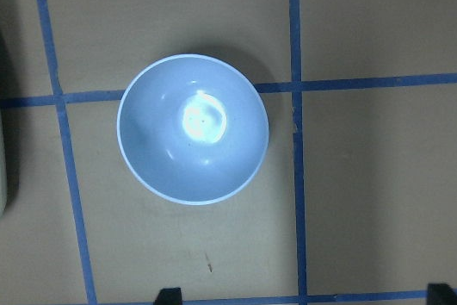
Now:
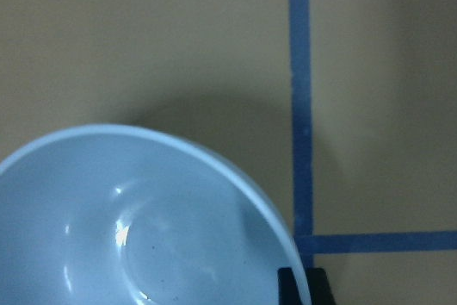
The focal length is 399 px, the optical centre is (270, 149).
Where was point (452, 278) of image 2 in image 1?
[380, 102]
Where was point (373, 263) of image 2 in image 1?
[339, 94]
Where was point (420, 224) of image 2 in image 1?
[364, 73]
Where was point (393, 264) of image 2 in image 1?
[350, 95]
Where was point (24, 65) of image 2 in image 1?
out of view
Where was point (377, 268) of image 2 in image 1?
[342, 97]
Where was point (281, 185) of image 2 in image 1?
[292, 53]
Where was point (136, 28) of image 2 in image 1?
out of view
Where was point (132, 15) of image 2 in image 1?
out of view
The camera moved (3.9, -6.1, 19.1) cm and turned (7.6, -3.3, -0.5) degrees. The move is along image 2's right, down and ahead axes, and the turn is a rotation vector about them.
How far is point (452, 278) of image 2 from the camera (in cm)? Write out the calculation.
In image 1: (380, 102)
Lens distortion: small
Without the rotation = (380, 102) rotated by (-7.6, 3.3, 0.5) degrees = (405, 156)
Parallax in y = 156 - 278 = -122 px
Pixels from centre = 156 - 149 = 7 px
Depth = (focal length × move down - pixels from centre × move ahead) / parallax = (399 × (-6.1) - 7 × 19.1) / (-122) = (-2433.9 - 133.7) / (-122) = -2567.6 / (-122) = 21.0 cm
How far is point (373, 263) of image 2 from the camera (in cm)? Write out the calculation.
In image 1: (339, 94)
Lens distortion: small
Without the rotation = (339, 94) rotated by (-7.6, 3.3, 0.5) degrees = (362, 148)
Parallax in y = 148 - 263 = -115 px
Pixels from centre = 148 - 149 = -1 px
Depth = (focal length × move down - pixels from centre × move ahead) / parallax = (399 × (-6.1) - (-1) × 19.1) / (-115) = (-2433.9 - (-19.1)) / (-115) = -2414.8 / (-115) = 21.0 cm
